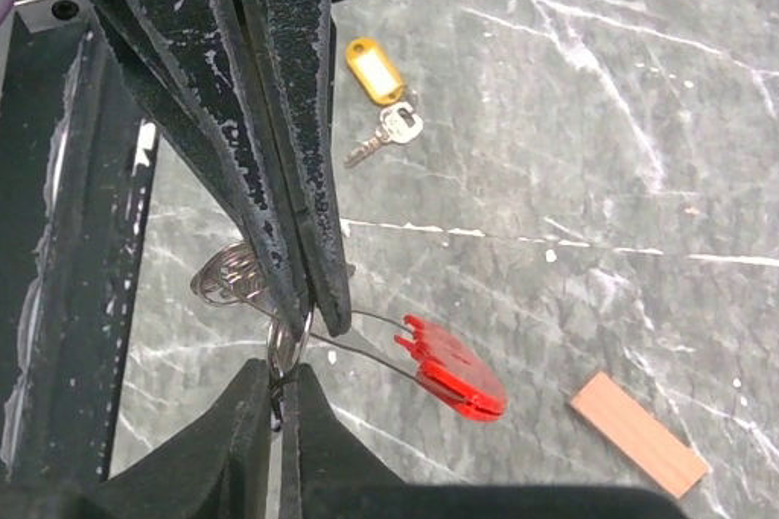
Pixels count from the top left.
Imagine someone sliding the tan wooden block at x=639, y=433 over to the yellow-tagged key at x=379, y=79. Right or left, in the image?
left
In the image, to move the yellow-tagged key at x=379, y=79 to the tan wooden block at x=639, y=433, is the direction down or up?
down
